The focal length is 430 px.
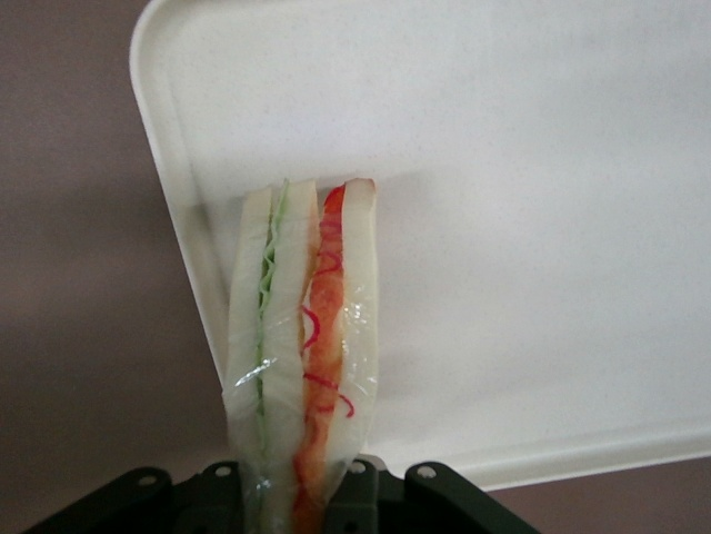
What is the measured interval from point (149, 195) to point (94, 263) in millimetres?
44

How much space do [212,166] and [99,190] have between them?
0.05 m

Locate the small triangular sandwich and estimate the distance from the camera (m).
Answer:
(302, 356), 0.123 m

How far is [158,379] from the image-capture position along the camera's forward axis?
0.746 feet

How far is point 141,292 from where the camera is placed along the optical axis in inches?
8.32

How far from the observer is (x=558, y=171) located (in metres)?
0.20

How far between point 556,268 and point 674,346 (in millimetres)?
87

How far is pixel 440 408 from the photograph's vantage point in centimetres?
24.0

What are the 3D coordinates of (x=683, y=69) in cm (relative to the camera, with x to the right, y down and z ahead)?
(14.2, -8.9, 18.8)

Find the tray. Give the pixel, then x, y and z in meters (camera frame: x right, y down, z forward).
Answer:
[500, 223], at (0.068, -0.024, 0.207)

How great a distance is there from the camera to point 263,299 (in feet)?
0.44

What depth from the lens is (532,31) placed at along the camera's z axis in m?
0.18

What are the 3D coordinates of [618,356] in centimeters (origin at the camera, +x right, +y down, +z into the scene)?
(14.2, 4.6, 23.4)

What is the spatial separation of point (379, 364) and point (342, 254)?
0.344 ft

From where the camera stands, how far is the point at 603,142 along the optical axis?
196 mm

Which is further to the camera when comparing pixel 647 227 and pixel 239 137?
pixel 647 227

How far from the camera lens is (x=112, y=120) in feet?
0.61

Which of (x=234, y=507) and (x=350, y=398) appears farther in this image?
(x=350, y=398)

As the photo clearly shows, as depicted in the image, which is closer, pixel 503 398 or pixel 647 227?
pixel 647 227
